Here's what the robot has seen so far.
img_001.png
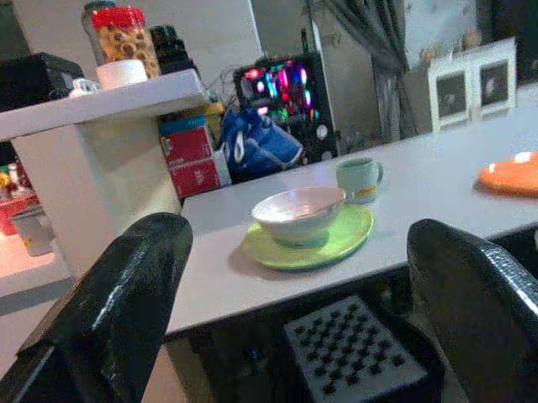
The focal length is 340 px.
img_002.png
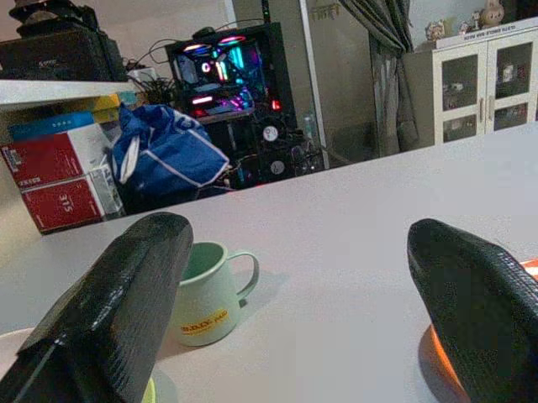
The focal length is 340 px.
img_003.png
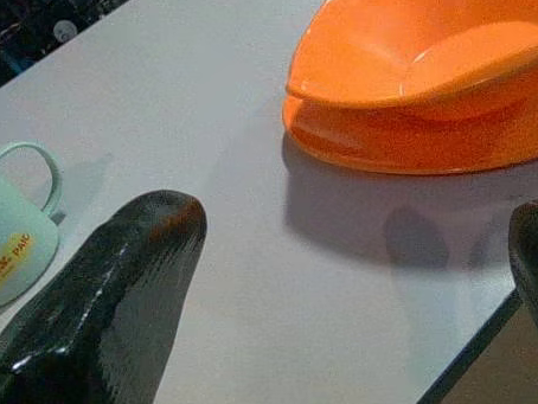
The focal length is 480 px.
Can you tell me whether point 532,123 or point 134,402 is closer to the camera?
Looks like point 134,402.

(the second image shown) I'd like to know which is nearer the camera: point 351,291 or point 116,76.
Looks like point 351,291.

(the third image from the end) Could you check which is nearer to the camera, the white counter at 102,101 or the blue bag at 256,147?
The white counter, it seems.

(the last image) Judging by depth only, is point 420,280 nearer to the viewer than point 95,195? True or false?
true

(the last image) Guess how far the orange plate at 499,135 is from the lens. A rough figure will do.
The depth is 216 mm.

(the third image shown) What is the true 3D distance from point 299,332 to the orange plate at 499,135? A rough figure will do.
129 mm

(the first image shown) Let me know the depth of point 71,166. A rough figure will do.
Maybe 514 mm.

